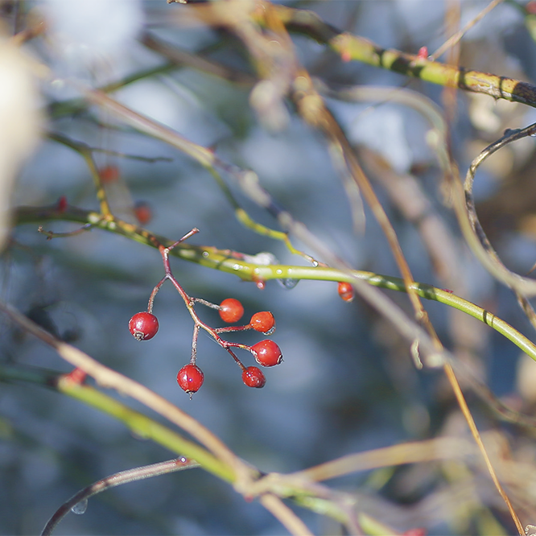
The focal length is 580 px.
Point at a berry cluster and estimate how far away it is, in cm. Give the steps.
Location: (228, 315)
Opposite edges: (150, 298), (278, 364)
Span in the image = sqrt((278 - 150)**2 + (364 - 298)**2) = 144 px
True span ~ 3.6 cm
Distance = focal length * true span / span in the image = 580 * 3.6 / 144 = 14.5 cm
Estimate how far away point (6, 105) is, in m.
0.14
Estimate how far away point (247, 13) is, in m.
0.20
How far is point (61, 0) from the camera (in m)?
0.18
